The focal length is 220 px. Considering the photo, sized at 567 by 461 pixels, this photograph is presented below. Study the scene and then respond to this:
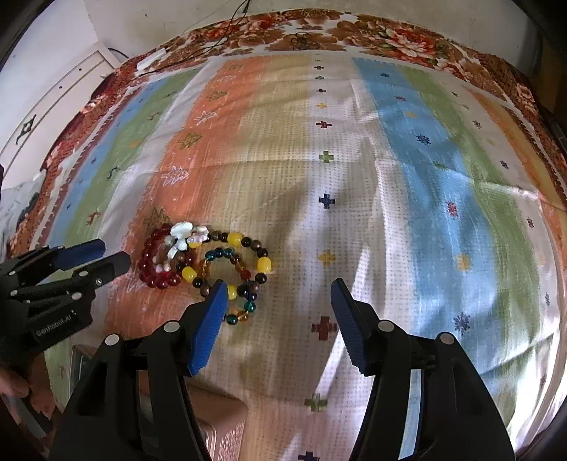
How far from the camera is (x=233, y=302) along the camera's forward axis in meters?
0.169

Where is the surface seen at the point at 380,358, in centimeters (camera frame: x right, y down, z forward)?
(3.4, 4.5, 6.2)

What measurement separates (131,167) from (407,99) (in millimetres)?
470

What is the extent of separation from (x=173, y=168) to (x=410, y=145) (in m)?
0.308

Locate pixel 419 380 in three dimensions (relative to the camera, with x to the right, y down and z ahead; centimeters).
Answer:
(10.9, 11.9, 11.8)

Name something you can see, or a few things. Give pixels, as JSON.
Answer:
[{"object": "multicoloured bracelet", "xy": [234, 273]}, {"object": "white cabinet", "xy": [53, 106]}, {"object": "red bracelet", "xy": [155, 267]}, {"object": "metal tin", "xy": [220, 429]}]

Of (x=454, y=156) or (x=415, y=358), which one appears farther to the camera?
(x=454, y=156)

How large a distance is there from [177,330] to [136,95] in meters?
0.696

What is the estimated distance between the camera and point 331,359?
13.6 cm

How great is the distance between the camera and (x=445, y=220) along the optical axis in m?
0.173

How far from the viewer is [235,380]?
5.45 inches

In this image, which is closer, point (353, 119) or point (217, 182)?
point (217, 182)

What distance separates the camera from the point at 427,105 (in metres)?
0.272

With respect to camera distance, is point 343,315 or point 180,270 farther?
point 180,270

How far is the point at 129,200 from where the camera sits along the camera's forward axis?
0.781ft

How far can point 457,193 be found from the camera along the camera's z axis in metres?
0.186

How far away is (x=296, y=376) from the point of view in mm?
134
